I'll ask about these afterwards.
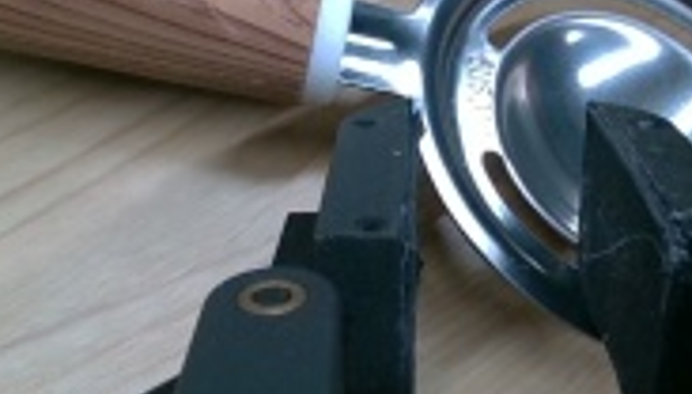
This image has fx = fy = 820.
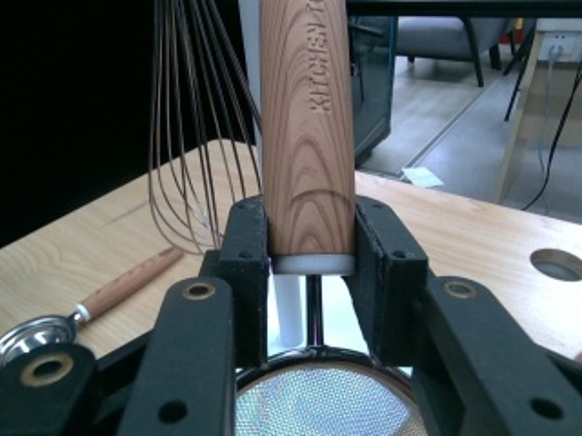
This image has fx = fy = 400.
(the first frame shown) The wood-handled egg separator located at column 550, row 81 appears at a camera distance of eleven centimetres.
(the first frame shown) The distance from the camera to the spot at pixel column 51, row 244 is ten centimetres.
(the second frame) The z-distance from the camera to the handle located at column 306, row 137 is nine centimetres.
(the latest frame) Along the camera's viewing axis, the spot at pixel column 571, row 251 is forty-one centimetres out.
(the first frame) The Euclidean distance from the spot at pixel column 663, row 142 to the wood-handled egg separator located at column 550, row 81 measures three centimetres.
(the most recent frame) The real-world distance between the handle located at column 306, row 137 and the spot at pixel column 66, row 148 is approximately one hundred twenty-three centimetres.
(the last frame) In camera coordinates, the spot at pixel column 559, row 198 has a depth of one hundred seventy centimetres.
